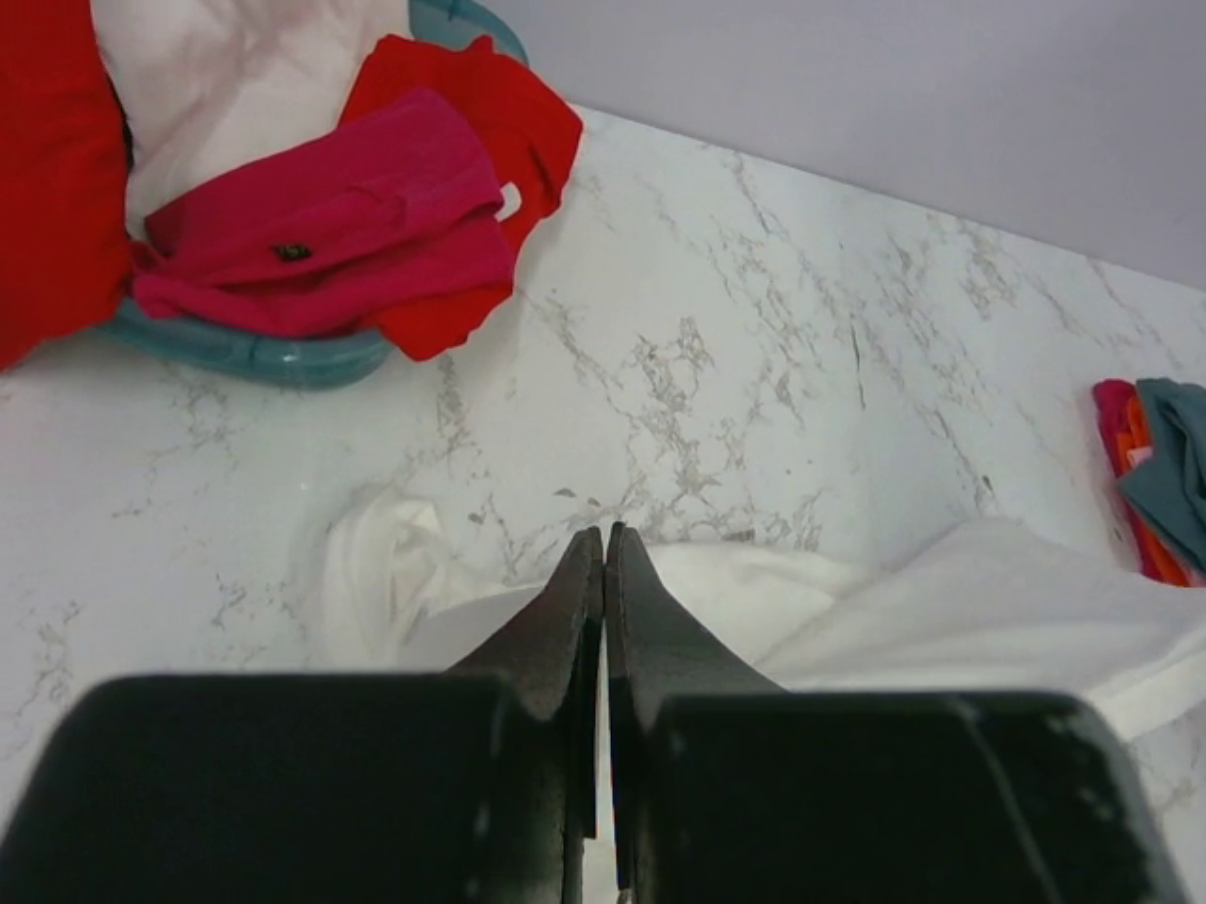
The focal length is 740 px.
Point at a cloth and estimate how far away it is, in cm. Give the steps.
Pixel: (366, 217)
Opposite edges: (137, 277), (492, 177)
Apparent size = sqrt((492 - 137)^2 + (277 - 177)^2) = 369 px
Actual size ≈ 19.6 cm
Depth = focal length * actual size / apparent size = 740 * 19.6 / 369 = 39.3 cm
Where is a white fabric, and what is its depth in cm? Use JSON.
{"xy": [223, 83], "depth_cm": 49.0}
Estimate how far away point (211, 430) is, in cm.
44.6
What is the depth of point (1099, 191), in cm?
72.5
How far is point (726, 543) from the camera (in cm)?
50.8
